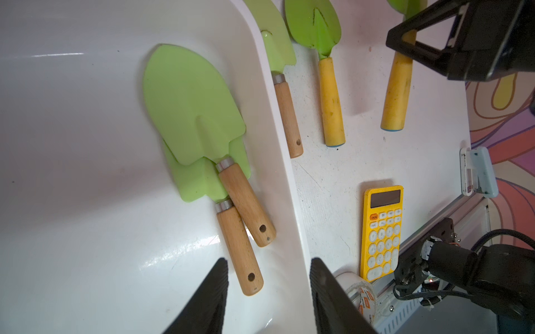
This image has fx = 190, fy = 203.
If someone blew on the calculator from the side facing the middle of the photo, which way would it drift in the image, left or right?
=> Right
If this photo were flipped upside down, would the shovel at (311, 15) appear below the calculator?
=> Yes
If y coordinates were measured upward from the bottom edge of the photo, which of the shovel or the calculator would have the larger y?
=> The shovel
